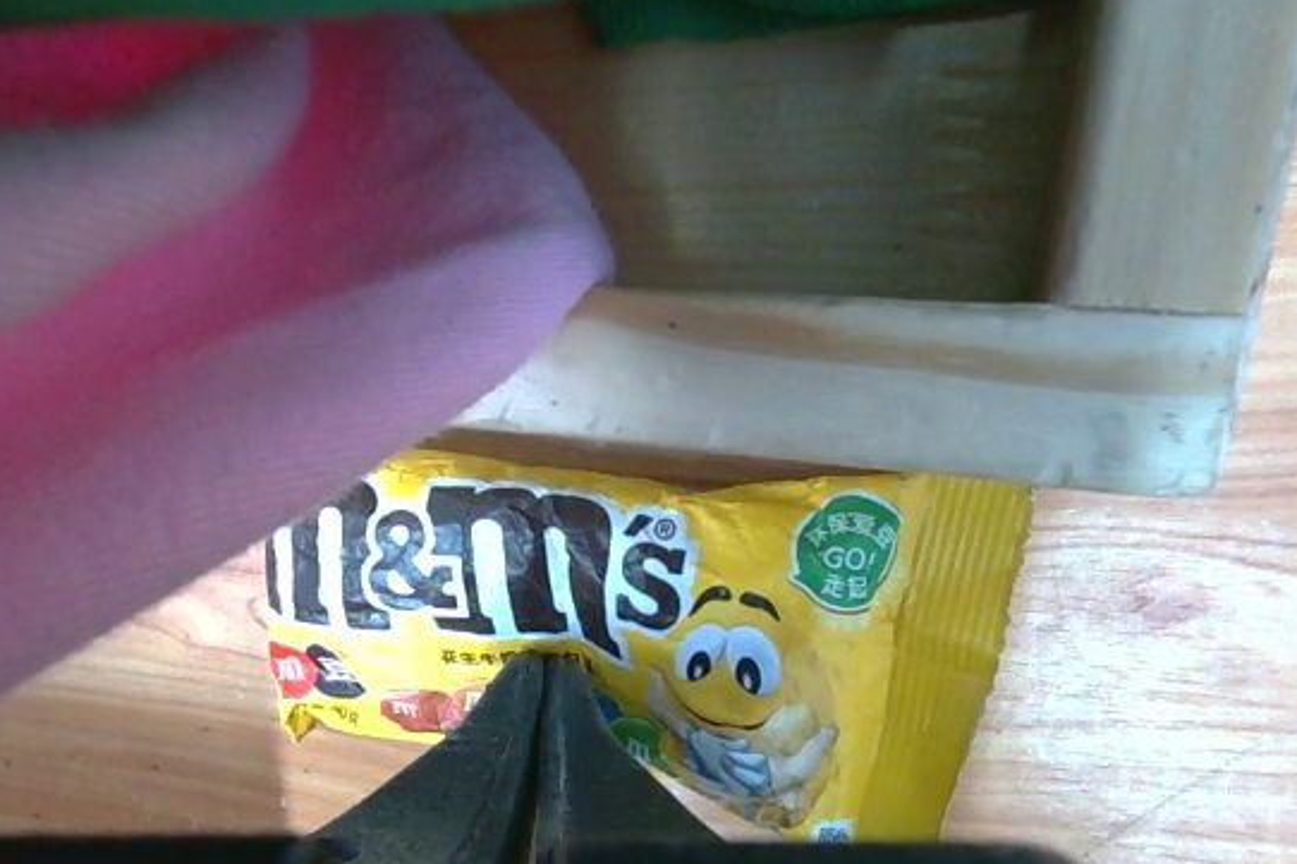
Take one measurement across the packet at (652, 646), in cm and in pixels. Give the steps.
True span ≈ 11.4 cm
Edge pixels: (268, 628), (997, 663)
Span in the image = sqrt((997 - 268)^2 + (663 - 628)^2) = 730 px
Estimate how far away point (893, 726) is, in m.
0.126
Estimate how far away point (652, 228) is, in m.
0.146
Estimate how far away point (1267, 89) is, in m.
0.075
